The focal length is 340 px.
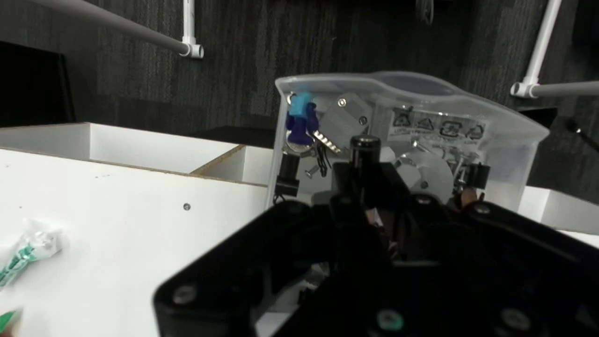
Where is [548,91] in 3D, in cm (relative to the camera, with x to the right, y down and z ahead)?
(71.8, -22.9, 99.5)

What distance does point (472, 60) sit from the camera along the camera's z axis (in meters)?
1.091

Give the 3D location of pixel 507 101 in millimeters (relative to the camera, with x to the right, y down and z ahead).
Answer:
(671, -225, 1116)

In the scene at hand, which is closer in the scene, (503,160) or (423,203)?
(423,203)

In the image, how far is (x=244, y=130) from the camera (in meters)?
1.027

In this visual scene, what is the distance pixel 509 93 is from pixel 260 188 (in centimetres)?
107.3

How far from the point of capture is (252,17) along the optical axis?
1.083m

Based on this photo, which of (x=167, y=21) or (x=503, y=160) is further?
(x=167, y=21)

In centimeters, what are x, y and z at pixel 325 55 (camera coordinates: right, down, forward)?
(7.8, -36.7, 109.8)

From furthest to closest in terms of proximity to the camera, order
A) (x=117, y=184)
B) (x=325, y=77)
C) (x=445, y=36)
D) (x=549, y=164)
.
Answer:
(x=549, y=164)
(x=445, y=36)
(x=117, y=184)
(x=325, y=77)

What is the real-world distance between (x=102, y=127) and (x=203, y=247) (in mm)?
426

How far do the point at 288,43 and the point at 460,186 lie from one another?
0.963 meters

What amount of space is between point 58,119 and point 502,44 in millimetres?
1429

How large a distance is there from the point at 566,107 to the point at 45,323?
55.98 inches

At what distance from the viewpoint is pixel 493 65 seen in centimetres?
109.3

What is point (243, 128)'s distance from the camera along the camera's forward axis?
1.087 metres

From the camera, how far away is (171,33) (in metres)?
1.101

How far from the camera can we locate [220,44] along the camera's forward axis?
1102 millimetres

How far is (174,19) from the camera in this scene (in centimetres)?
109.2

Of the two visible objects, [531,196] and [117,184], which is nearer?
[117,184]

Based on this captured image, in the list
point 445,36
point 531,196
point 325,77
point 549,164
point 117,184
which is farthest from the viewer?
point 549,164

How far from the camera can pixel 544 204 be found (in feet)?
2.179

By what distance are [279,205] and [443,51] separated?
3.728ft
